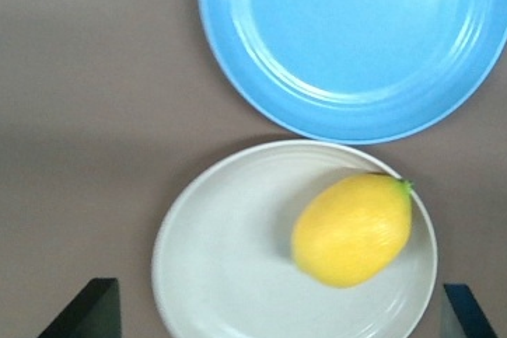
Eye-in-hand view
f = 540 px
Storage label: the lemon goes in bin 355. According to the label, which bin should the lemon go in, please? The lemon should go in bin 355.
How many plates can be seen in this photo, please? There are two plates.
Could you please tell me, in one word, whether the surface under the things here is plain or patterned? Plain
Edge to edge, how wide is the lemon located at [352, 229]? 8.4 cm.
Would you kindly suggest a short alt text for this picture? Yellow lemon on a white plate beside a blue plate
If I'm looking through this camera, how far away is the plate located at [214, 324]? 39.0 cm.
